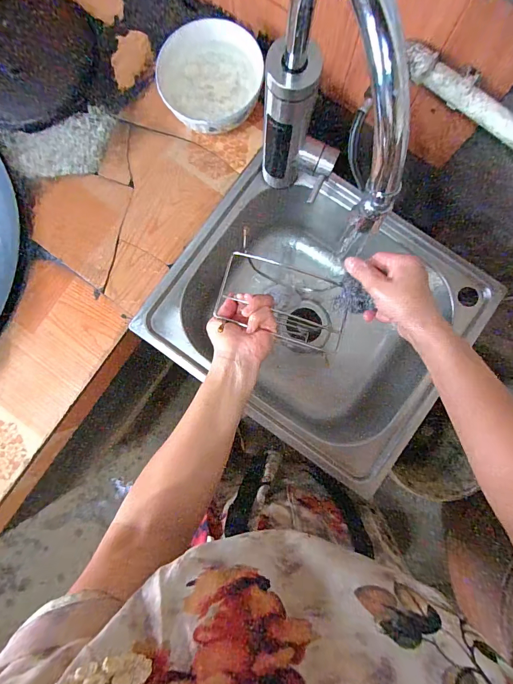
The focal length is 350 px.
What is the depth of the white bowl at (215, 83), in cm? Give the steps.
Endpoints: (209, 18), (209, 134)
Real size ≈ 17.5 cm
Size in the image = 134 - 18 = 116 px
Depth = focal length · real size / size in the image = 350 · 17.5 / 116 = 52.8 cm
